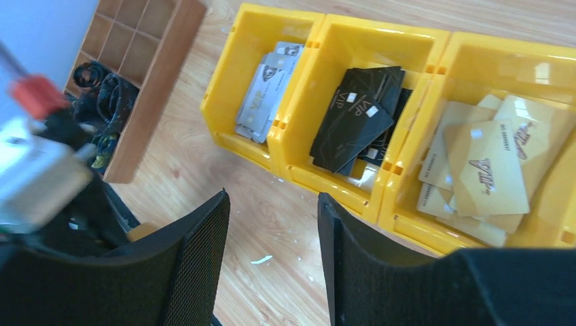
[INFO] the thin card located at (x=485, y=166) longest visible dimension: 0.084 m
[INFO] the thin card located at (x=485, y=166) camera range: 0.264 m
